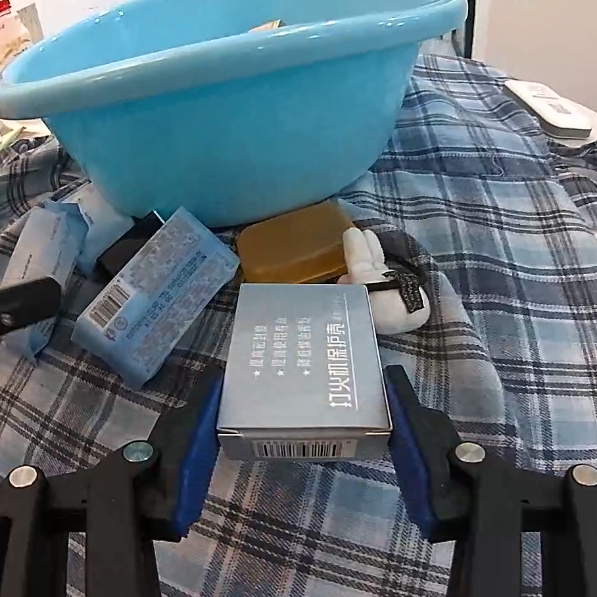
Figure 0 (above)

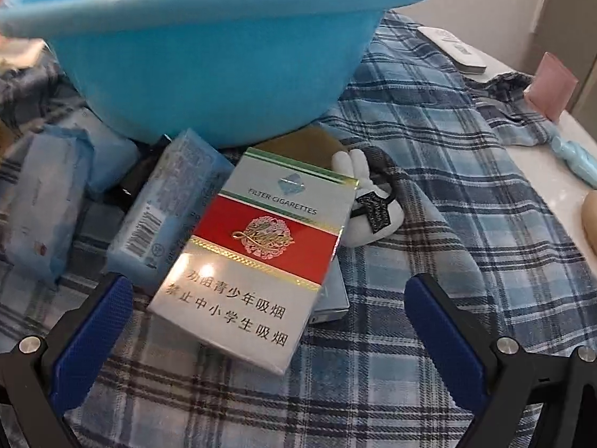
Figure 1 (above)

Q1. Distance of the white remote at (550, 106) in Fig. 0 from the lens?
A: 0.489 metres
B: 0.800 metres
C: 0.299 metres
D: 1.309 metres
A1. C

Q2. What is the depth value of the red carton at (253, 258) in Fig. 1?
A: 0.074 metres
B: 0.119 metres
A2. B

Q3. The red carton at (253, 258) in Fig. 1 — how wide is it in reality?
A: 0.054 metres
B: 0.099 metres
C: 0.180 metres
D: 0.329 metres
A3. A

